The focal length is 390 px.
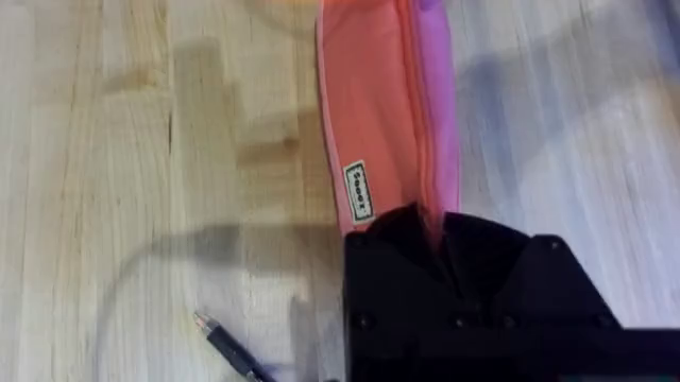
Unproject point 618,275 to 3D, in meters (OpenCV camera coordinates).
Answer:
(0.207, 0.059, 0.284)

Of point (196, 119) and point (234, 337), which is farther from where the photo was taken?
point (196, 119)

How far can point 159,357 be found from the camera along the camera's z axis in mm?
245

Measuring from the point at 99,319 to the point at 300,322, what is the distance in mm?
127

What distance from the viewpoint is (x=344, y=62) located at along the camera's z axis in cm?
23.5

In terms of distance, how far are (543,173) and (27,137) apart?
1.216 feet

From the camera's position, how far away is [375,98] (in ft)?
0.715

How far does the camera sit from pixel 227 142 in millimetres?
276

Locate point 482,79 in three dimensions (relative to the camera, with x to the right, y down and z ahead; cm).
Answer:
(11.5, -9.2, 30.6)

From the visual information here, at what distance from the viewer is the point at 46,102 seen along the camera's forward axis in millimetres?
270

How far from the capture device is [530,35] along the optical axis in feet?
1.046

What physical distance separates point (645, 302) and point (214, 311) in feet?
1.003

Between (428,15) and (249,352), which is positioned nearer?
(428,15)

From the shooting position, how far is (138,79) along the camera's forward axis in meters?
0.280

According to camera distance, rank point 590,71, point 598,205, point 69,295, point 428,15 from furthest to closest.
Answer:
point 590,71, point 598,205, point 69,295, point 428,15

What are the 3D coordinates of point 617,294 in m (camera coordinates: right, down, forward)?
(0.204, 0.072, 0.281)

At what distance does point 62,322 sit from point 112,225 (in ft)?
0.216

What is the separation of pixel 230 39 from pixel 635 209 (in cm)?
33.5

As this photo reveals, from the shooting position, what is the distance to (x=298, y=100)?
287 millimetres

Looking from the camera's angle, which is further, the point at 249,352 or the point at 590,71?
the point at 590,71

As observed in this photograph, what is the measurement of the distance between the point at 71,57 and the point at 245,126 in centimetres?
13.4

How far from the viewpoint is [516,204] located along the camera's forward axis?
0.287 meters

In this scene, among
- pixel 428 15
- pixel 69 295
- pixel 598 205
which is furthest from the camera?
pixel 598 205
